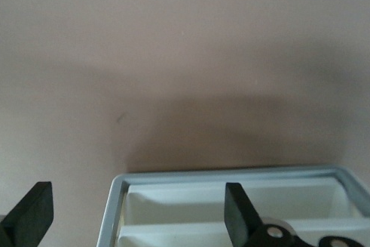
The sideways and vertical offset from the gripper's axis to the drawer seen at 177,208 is 1.4 inches to the right and 4.0 inches down.
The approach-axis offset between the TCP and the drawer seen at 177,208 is 7.3 inches.
